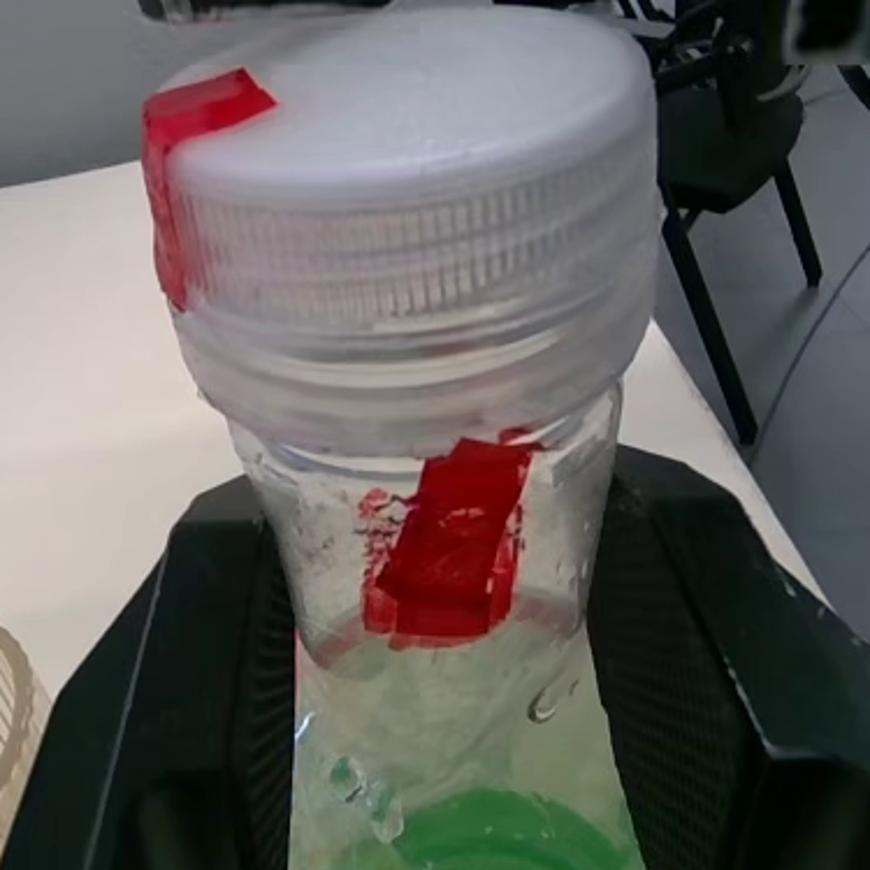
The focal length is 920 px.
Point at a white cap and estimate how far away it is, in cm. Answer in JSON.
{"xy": [421, 242], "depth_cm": 5.5}
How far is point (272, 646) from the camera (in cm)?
7.1
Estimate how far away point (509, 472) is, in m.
0.065
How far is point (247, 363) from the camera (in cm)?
6.2
